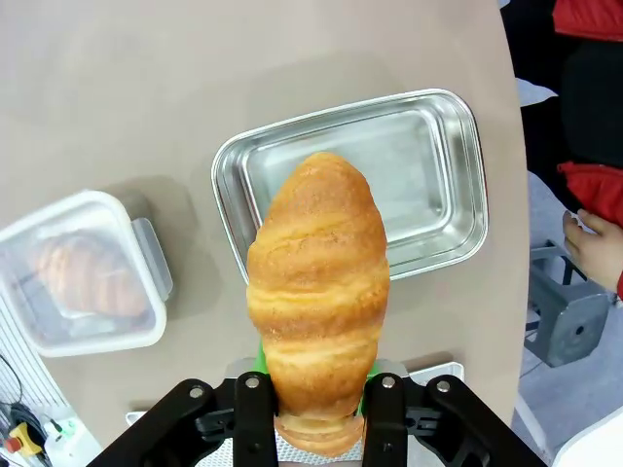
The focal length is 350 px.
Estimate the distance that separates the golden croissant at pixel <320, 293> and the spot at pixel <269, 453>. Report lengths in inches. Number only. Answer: 1.9
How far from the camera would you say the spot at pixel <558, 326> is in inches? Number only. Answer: 35.0
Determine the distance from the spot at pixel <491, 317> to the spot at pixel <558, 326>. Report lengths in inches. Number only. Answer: 32.5
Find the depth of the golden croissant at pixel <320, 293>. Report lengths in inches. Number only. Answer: 4.0
